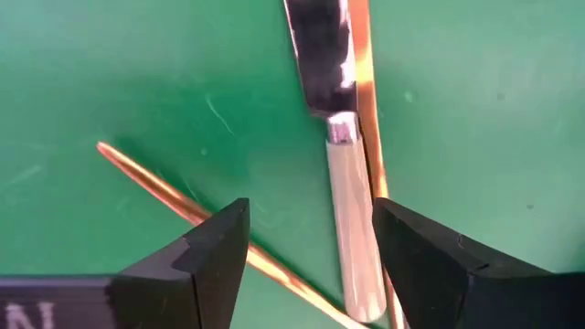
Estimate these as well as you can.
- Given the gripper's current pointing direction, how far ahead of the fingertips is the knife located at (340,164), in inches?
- Approx. 0.5 inches.
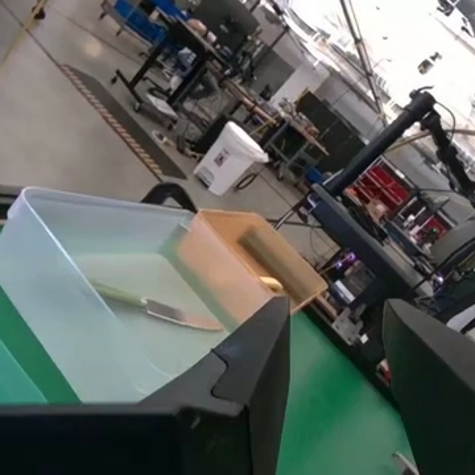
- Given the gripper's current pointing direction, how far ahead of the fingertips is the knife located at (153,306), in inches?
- Approx. 11.7 inches.
